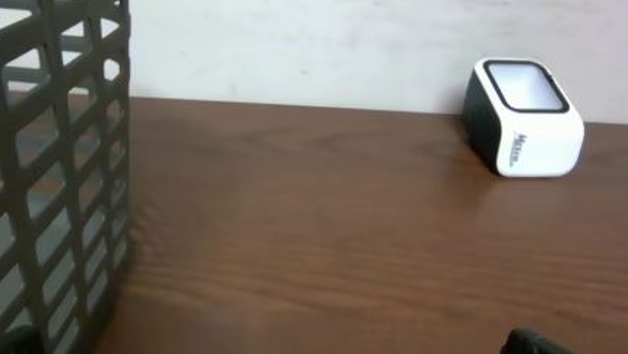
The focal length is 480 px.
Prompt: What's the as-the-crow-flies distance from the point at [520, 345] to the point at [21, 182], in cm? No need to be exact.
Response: 16 cm.

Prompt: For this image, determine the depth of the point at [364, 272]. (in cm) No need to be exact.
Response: 36 cm.

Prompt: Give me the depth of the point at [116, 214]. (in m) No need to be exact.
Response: 0.27 m.

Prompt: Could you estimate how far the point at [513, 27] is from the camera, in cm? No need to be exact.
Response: 58 cm.

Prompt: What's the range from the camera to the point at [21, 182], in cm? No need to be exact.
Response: 16 cm.

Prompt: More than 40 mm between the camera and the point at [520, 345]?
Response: Yep.

